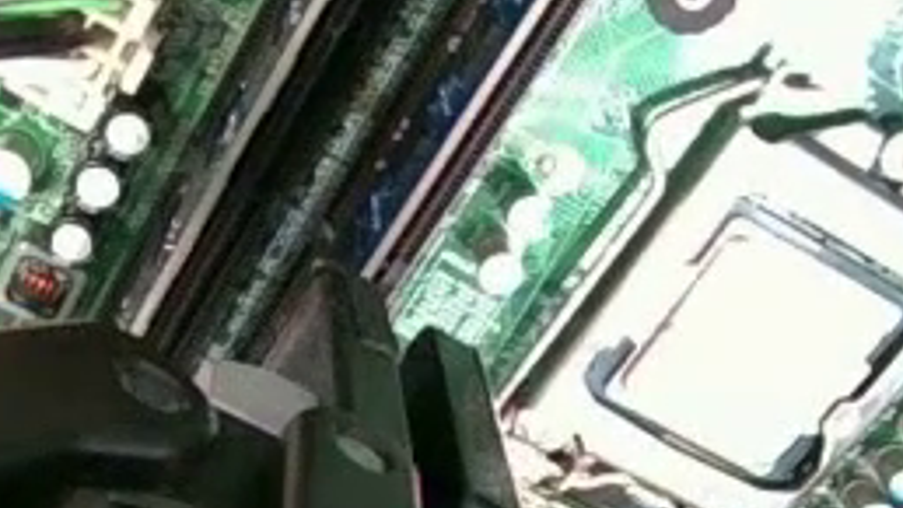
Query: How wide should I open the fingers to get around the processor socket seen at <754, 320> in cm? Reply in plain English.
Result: roughly 6.5 centimeters
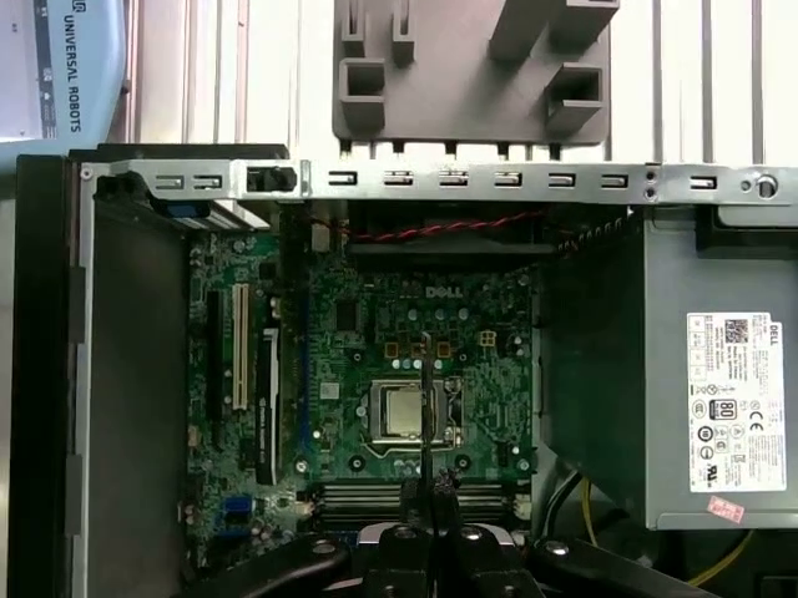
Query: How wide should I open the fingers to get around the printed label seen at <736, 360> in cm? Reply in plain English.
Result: roughly 4.2 centimeters
